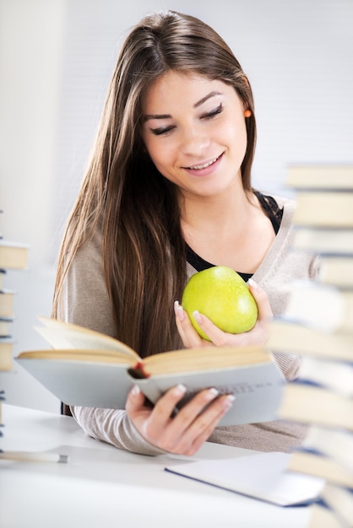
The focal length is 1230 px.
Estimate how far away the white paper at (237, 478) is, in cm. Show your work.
Edge pixels: (177, 465), (308, 504)
Real size ≈ 13.7 cm
Apparent size = √((308 − 177)² + (504 − 465)²) = 137 px
Distance from the camera = focal length × real size ÷ apparent size = 1230 × 13.7 ÷ 137 = 123.0 cm
